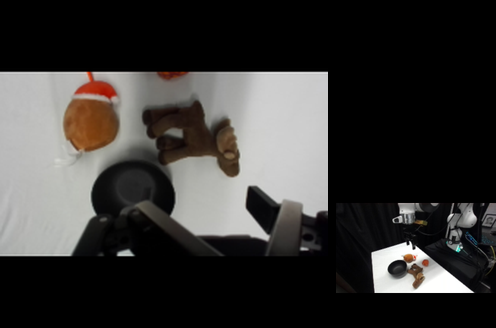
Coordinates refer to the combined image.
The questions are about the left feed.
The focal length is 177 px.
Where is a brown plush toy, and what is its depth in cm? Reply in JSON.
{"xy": [193, 139], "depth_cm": 35.8}
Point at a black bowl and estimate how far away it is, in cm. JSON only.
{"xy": [134, 186], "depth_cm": 42.5}
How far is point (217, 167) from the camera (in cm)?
43.2
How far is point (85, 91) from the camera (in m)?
0.314
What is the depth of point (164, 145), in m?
0.385
